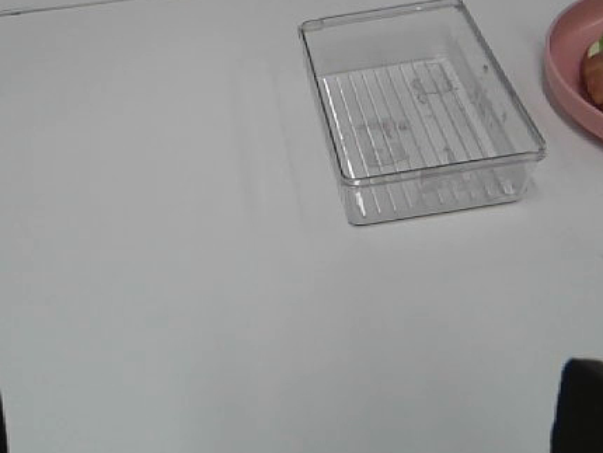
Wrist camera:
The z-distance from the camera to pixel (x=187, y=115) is 56.5 cm.
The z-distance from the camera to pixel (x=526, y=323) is 41.8 cm.
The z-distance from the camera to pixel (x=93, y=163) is 53.1 cm.
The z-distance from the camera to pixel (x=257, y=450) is 37.1 cm.
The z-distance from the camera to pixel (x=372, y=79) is 58.3 cm.
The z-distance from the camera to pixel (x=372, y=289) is 44.0 cm.
